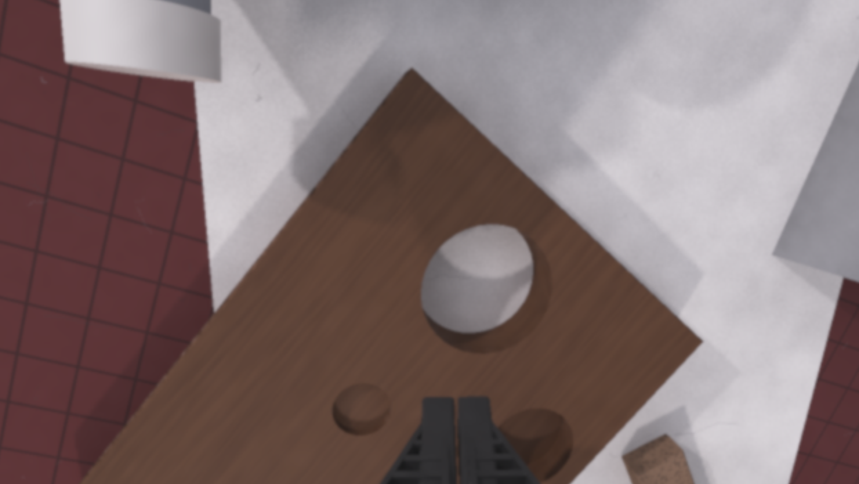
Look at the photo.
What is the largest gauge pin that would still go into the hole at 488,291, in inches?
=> roughly 1.7 in
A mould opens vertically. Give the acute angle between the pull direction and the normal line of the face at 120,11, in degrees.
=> roughly 2°
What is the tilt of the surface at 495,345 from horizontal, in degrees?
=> roughly 89°
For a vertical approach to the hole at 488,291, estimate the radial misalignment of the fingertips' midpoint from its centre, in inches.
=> roughly 1.2 in
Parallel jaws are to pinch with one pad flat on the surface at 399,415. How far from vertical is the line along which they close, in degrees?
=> roughly 0°
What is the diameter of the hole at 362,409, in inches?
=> roughly 0.7 in
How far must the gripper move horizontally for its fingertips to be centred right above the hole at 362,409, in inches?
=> roughly 1.1 in
